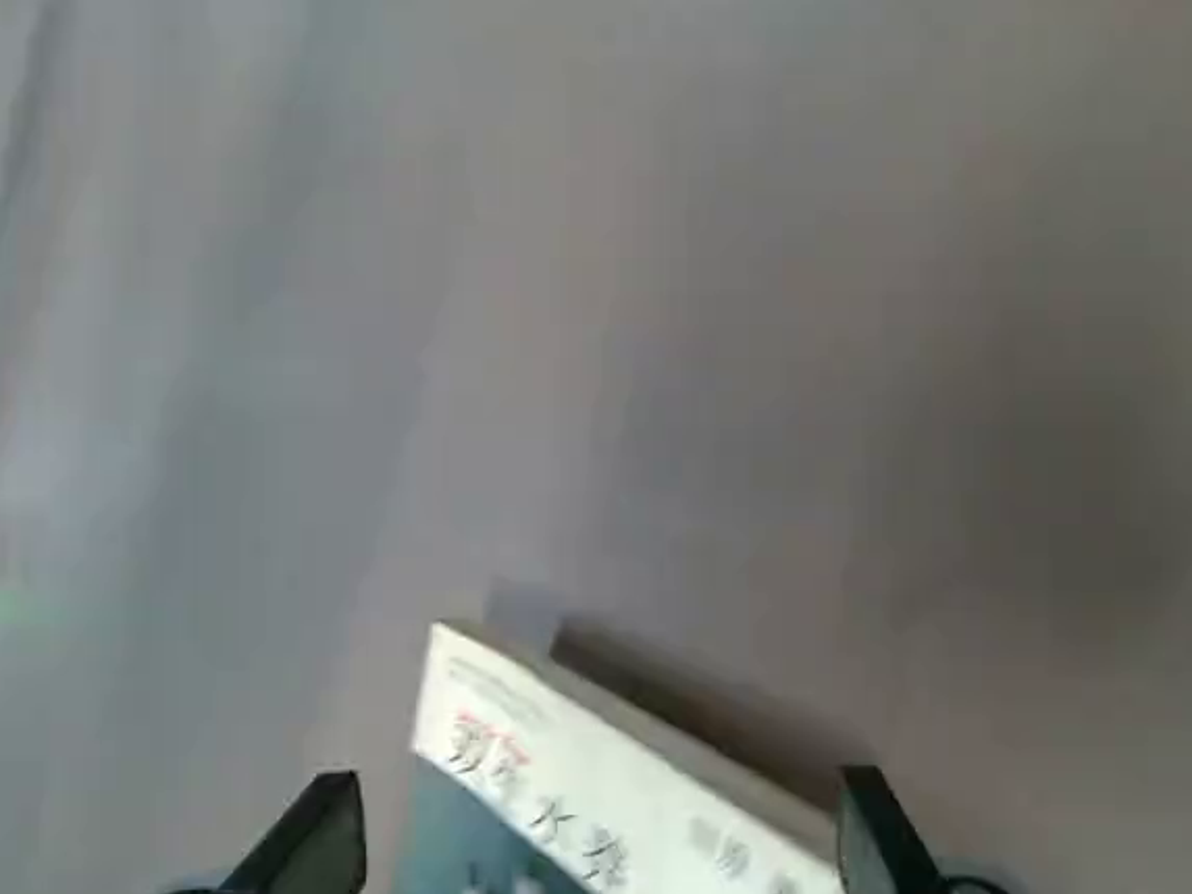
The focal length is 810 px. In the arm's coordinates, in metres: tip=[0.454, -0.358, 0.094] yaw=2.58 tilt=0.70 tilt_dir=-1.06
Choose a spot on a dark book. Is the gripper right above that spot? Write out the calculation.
Dark book: pixel (606, 824)
Going straight down, the gripper lands at: (814, 735)
Offset right in the picture ≈ -0.052 m
Offset up in the picture ≈ -0.024 m
Picture right, in the arm's axes = (cos(yaw), sin(yaw)) = (cos(2.58), sin(2.58)) = (-0.846, 0.533)
Picture up, in the arm's axes = (-sin(yaw), cos(yaw)) = (-0.533, -0.846)
Move = offset right · picture right + offset up · picture up = -0.052 · (-0.846, 0.533) + (-0.024) · (-0.533, -0.846) = (0.057, -0.007) m
Goal = tip + move = (0.454, -0.358) + (0.057, -0.007) = (0.511, -0.365) m
Distance to move = √(0.057² + (-0.007)²) = 0.057 m
Lined up (within 0.02 m)? 0.057 ≥ 0.02, so no
